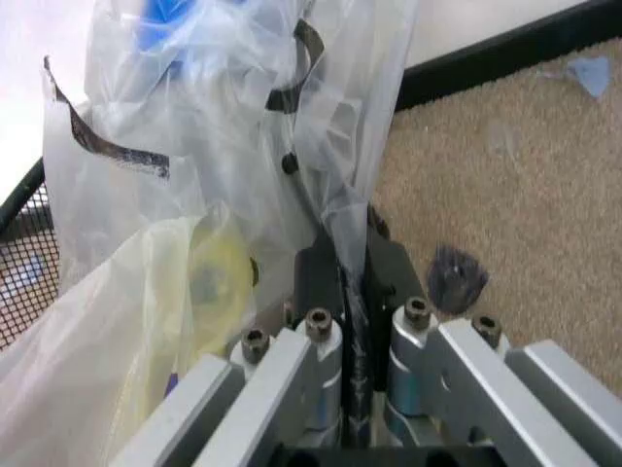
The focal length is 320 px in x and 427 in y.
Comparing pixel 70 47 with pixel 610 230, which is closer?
pixel 610 230

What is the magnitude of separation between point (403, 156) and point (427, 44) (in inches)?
4.46

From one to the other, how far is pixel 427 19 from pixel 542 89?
17.2cm

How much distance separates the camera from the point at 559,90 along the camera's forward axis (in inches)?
15.92

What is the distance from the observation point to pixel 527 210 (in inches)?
14.31

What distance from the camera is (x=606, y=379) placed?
0.931 feet

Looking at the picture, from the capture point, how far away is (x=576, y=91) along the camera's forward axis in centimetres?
39.6

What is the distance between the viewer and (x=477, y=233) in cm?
37.2

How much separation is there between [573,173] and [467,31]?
0.600 feet

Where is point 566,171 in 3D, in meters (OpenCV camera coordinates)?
(0.306, -0.056, 0.365)

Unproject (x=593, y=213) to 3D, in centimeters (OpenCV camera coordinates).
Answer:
(31.5, -1.8, 34.0)

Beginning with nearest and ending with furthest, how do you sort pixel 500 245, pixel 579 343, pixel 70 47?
1. pixel 579 343
2. pixel 500 245
3. pixel 70 47

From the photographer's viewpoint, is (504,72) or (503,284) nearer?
(503,284)

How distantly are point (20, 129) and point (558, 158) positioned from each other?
788mm

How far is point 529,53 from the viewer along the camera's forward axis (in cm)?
41.8

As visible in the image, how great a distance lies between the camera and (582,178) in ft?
1.169

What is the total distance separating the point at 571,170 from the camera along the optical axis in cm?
36.3

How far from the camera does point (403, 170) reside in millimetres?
440

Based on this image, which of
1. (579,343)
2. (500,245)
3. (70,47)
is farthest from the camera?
(70,47)

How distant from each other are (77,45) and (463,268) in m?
0.539

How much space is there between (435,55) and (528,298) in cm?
26.0

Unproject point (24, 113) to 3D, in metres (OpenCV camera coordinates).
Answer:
(-0.443, -0.144, 0.494)

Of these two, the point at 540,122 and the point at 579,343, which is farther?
the point at 540,122
